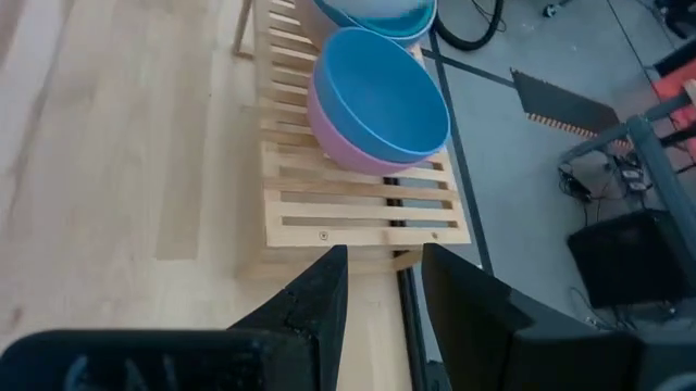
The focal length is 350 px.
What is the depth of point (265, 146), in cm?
35.5
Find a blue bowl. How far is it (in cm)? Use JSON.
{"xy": [381, 98], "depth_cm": 38.0}
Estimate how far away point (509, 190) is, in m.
2.153
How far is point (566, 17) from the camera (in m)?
3.620
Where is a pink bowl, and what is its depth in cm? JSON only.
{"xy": [342, 151], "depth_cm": 31.9}
